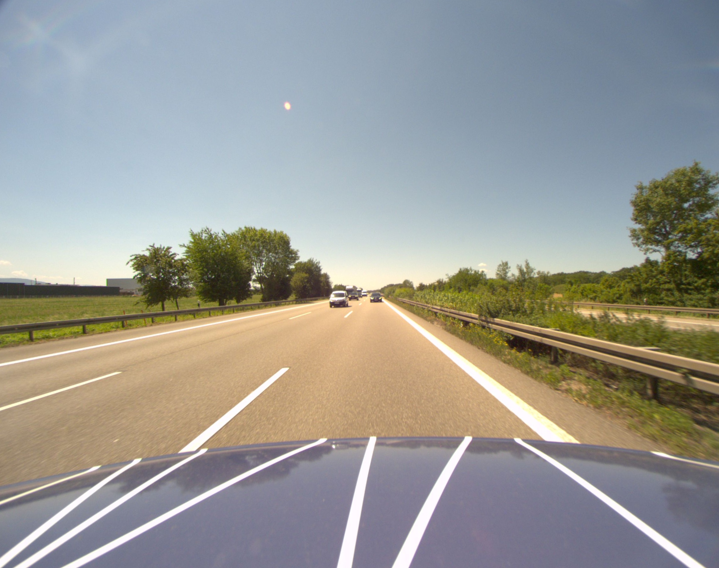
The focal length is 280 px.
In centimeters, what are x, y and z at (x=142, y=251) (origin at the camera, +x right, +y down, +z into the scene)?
(-1957, -288, 2673)

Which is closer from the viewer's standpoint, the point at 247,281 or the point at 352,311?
the point at 352,311

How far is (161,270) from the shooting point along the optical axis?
26591 mm

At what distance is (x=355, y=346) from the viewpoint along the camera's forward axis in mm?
8478

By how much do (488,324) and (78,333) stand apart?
1959 cm

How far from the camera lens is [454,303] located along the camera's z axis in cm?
1182

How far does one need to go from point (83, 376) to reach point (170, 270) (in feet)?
82.3

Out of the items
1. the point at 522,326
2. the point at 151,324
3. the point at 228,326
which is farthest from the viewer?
the point at 151,324

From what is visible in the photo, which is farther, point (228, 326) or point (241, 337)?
point (228, 326)

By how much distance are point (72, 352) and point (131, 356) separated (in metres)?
2.94

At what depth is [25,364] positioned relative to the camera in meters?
7.88

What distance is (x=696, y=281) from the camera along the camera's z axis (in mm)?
20453

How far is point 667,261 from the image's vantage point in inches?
891

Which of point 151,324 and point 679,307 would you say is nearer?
point 151,324

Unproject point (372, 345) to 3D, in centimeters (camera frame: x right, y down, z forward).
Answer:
(44, 192, 866)

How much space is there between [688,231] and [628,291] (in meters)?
11.1

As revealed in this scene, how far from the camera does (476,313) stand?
28.0 ft

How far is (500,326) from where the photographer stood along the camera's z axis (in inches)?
277

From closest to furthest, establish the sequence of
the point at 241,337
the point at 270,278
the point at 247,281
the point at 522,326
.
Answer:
the point at 522,326 < the point at 241,337 < the point at 247,281 < the point at 270,278

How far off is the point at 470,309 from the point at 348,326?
19.5ft

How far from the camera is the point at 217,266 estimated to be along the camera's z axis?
3657 cm

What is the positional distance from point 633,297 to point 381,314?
2613 cm

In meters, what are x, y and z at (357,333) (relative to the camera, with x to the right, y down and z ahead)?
(-0.06, 2.00, 11.11)
